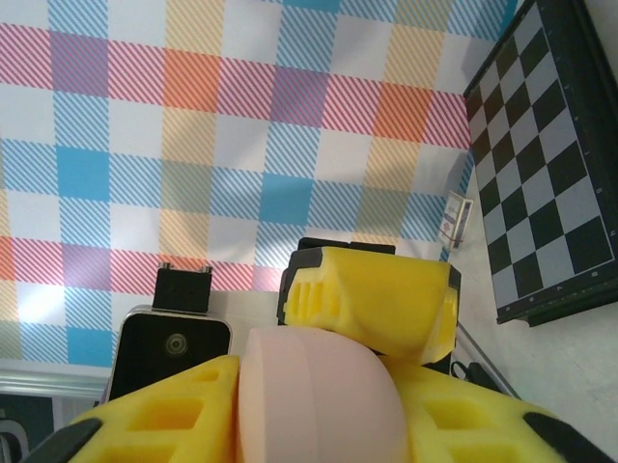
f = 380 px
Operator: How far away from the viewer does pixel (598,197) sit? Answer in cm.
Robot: around 31.6 cm
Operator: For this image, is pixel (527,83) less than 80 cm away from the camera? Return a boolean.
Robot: true
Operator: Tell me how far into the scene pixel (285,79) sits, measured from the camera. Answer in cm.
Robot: around 61.3 cm
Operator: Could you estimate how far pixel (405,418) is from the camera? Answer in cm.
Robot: around 6.3 cm
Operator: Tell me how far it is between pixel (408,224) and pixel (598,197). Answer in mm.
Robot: around 385 mm
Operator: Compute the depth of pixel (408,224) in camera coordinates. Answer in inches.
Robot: around 27.4 in
